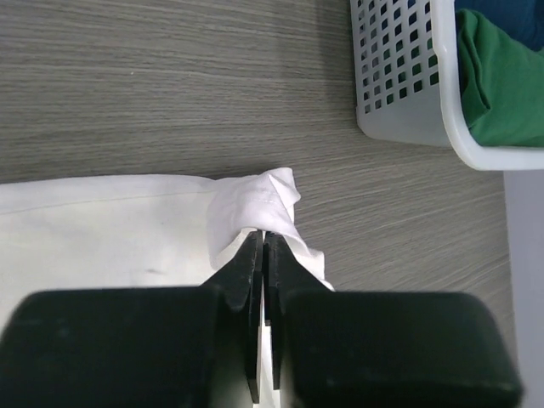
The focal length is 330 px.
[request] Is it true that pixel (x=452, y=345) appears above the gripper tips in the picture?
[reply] No.
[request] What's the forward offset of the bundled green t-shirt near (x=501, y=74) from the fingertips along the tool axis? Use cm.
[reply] Projected onto the approach axis, the distance from the fingertips to the bundled green t-shirt near (x=501, y=74) comes to 10.9 centimeters.
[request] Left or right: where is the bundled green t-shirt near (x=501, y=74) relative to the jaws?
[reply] The side of the gripper that the bundled green t-shirt near (x=501, y=74) is on is the right.
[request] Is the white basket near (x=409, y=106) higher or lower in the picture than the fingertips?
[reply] The white basket near (x=409, y=106) is higher in the picture.
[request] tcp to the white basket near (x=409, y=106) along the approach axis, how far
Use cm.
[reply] Counting only the direction the gripper points, the white basket near (x=409, y=106) is ahead of the jaw tips by 10.3 centimeters.
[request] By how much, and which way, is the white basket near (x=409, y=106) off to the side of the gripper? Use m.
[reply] Compared with the fingertips, the white basket near (x=409, y=106) sits off to the side by 0.090 meters to the right.
